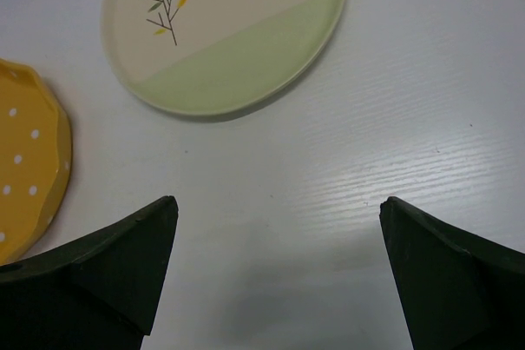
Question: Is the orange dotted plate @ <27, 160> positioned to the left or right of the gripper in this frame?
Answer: left

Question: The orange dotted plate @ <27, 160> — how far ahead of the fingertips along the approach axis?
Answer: 10.4 cm

